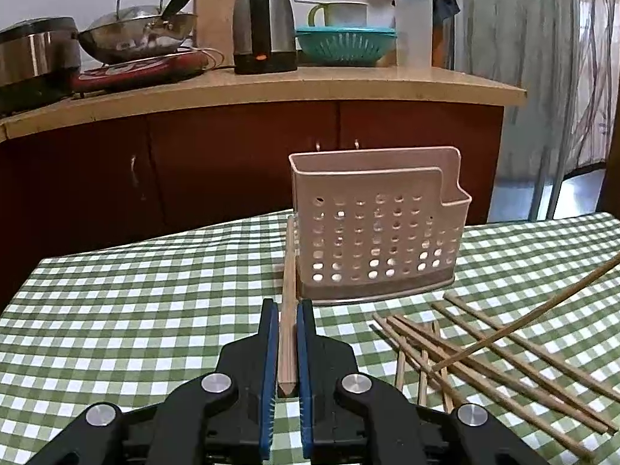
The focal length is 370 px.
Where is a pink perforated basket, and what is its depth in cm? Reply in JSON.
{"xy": [378, 229], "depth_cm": 34.2}
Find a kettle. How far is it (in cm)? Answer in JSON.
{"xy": [264, 25], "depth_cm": 70.8}
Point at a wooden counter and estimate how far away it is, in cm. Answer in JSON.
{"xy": [348, 82], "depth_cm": 61.7}
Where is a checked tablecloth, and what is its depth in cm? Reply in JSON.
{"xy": [120, 313], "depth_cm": 36.8}
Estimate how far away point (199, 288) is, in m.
0.409
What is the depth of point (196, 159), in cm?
68.8
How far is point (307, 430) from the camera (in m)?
0.070
